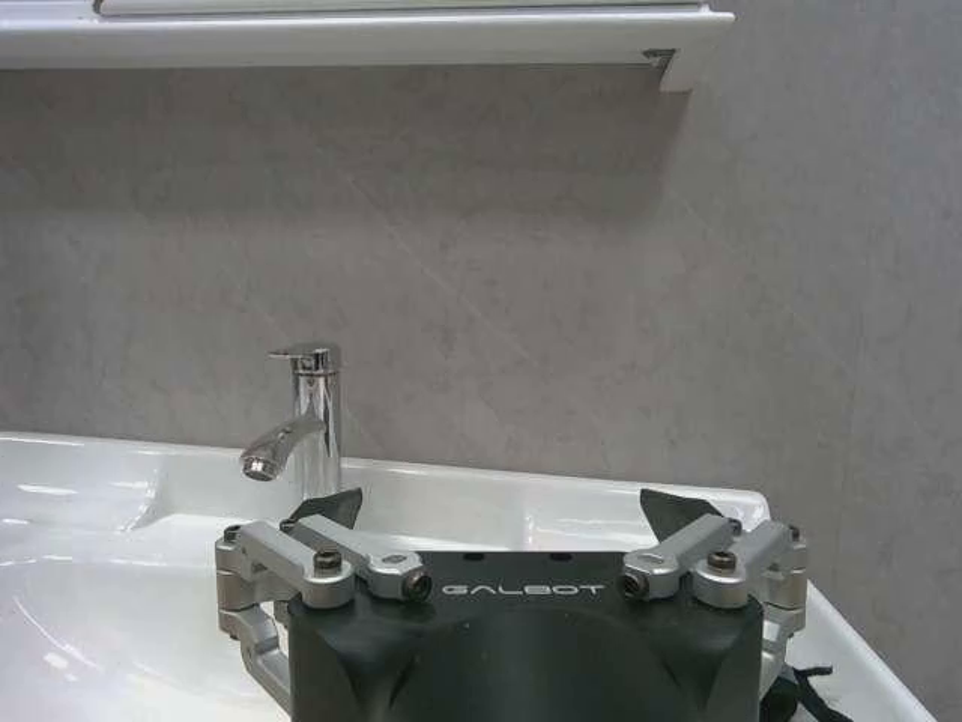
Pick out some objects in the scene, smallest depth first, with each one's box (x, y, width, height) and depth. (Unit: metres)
- white ceramic sink: [0, 433, 933, 289], 0.500 m
- chrome faucet: [240, 341, 101, 158], 0.504 m

